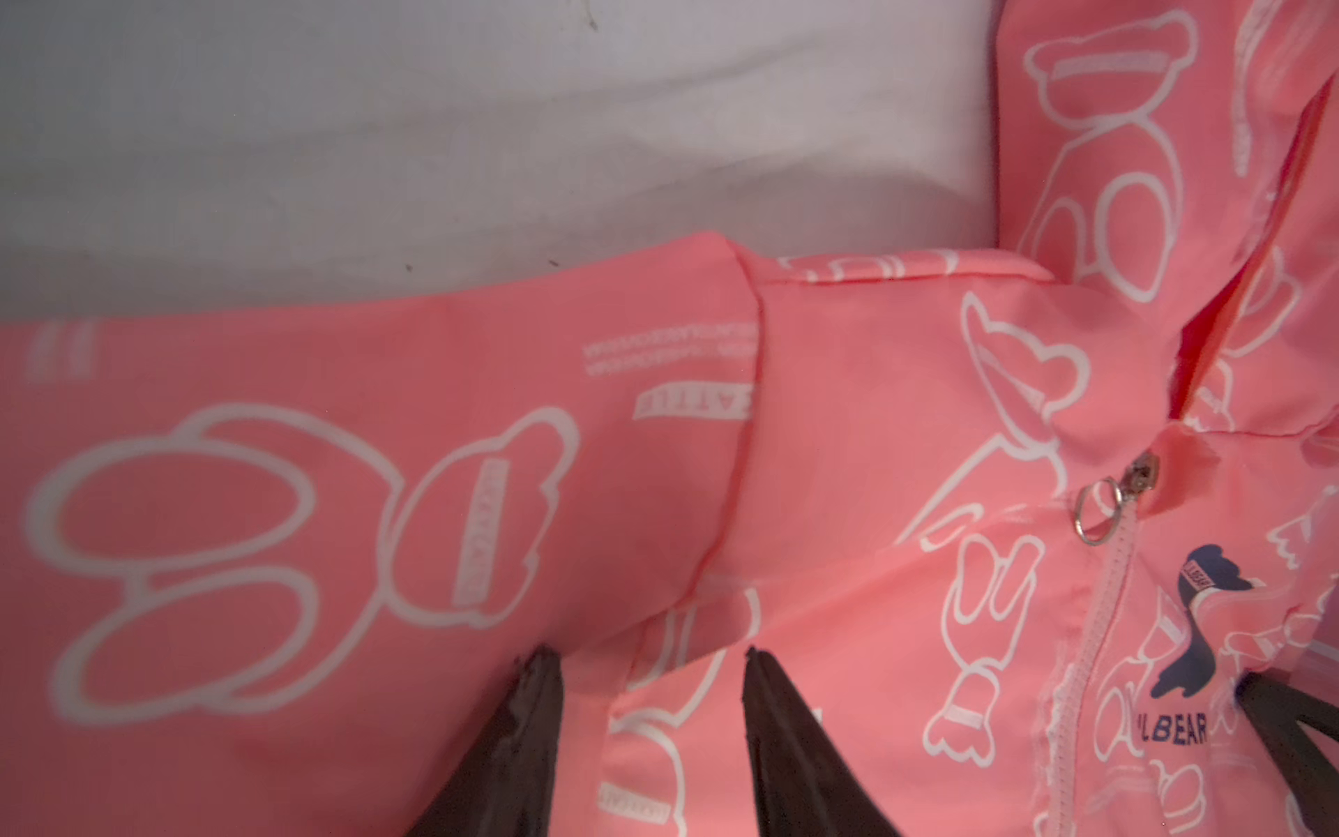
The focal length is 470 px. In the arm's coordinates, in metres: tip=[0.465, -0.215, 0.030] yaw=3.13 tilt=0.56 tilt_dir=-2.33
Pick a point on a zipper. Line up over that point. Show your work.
Zipper: at (1067, 739)
Where the gripper would land: (662, 674)
Error right in the picture ≈ 0.153 m
Error up in the picture ≈ -0.060 m
Picture right, in the arm's axes = (cos(yaw), sin(yaw)) = (cos(3.13), sin(3.13)) = (-1.000, 0.012)
Picture up, in the arm's axes = (-sin(yaw), cos(yaw)) = (-0.012, -1.000)
Move = error right × picture right + error up × picture up = 0.153 × (-1.000, 0.012) + (-0.060) × (-0.012, -1.000) = (-0.152, 0.062) m
Target = tip + move = (0.465, -0.215) + (-0.152, 0.062) = (0.313, -0.153) m
Distance to move = √((-0.152)² + 0.062²) = 0.164 m
Lined up to begin with (within 0.02 m)? 0.164 ≥ 0.02, so no
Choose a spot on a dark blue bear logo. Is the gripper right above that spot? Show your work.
Dark blue bear logo: at (1206, 570)
Where the gripper would land: (662, 674)
Error right in the picture ≈ 0.231 m
Error up in the picture ≈ -0.015 m, after correcting for the viewing angle (in raw pixels, the point is above the landing spot)
Picture right, in the arm's axes = (cos(yaw), sin(yaw)) = (cos(3.13), sin(3.13)) = (-1.000, 0.012)
Picture up, in the arm's axes = (-sin(yaw), cos(yaw)) = (-0.012, -1.000)
Move = error right × picture right + error up × picture up = 0.231 × (-1.000, 0.012) + (-0.015) × (-0.012, -1.000) = (-0.231, 0.018) m
Target = tip + move = (0.465, -0.215) + (-0.231, 0.018) = (0.234, -0.197) m
Distance to move = √((-0.231)² + 0.018²) = 0.232 m
Lined up (within 0.02 m)? 0.232 ≥ 0.02, so no
